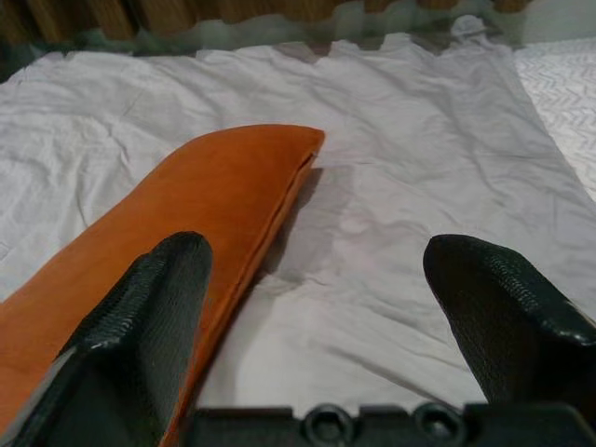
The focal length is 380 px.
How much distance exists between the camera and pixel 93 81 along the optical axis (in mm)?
939

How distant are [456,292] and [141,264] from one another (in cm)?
7.2

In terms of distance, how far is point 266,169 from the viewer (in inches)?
16.45

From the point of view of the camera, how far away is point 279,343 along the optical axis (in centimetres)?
31.3

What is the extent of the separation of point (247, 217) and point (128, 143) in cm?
46.0

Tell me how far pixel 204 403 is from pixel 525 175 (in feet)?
1.580

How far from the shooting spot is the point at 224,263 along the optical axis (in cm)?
31.7

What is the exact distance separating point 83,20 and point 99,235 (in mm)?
944

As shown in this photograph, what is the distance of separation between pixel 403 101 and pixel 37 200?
0.644 m

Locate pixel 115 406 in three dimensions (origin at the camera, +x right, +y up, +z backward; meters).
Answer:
(-0.029, -0.030, -0.060)

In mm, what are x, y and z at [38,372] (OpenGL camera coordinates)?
(-166, -98, -241)

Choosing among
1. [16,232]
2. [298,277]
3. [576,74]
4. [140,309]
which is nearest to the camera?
[140,309]

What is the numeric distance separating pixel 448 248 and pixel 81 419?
0.083 meters

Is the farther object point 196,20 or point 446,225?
point 196,20

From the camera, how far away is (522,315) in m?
0.065

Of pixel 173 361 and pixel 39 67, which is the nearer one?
pixel 173 361

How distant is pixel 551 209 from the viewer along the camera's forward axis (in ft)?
1.477

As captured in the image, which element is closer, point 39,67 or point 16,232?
point 16,232

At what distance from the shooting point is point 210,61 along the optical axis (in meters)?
0.951

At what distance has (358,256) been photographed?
16.93 inches

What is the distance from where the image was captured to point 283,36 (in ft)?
3.115

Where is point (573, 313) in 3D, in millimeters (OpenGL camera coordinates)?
(47, -16, -63)

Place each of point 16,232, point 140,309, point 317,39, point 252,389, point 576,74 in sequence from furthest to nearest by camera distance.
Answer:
1. point 317,39
2. point 576,74
3. point 16,232
4. point 252,389
5. point 140,309
